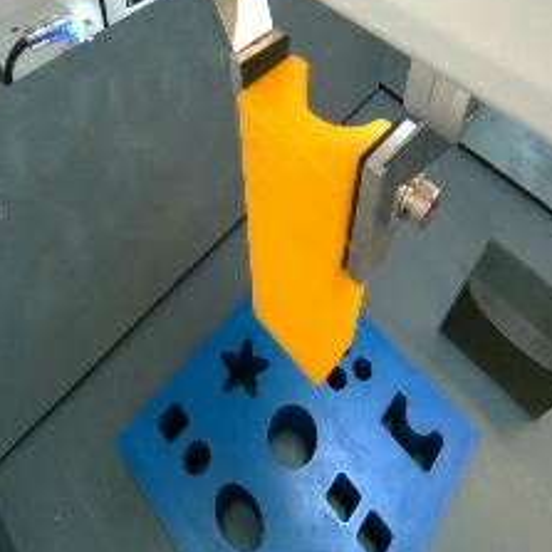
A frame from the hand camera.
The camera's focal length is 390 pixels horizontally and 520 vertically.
camera to the surface at (97, 313) distance pls
(Unit: mm)
=> 404 mm
Depth estimate for the blue holed board at (298, 446), please. (Unit: mm)
It may not be in the frame, in which case answer "absent".
=> 375 mm
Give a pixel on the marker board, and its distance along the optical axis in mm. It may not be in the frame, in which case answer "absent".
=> absent
Let me know whether the surface at (238, 365) is farther from the camera than 300 mm.
=> yes
